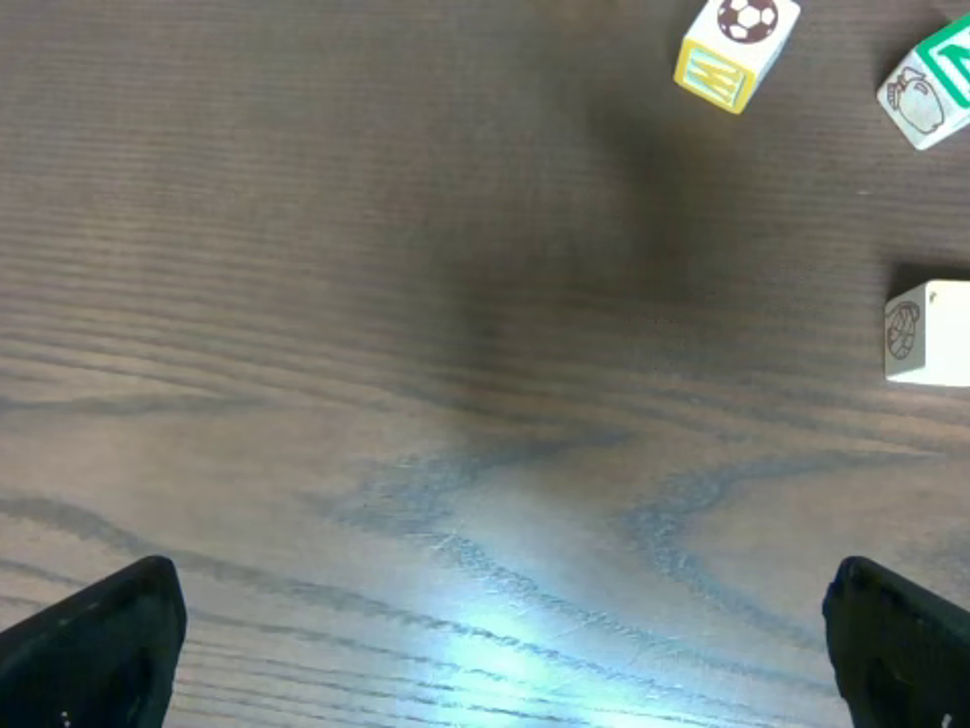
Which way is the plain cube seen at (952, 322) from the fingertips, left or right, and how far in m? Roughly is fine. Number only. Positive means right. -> 0.15
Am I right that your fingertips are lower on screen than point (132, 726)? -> no
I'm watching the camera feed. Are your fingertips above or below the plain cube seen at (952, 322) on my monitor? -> below
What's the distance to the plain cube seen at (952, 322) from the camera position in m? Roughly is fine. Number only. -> 0.21
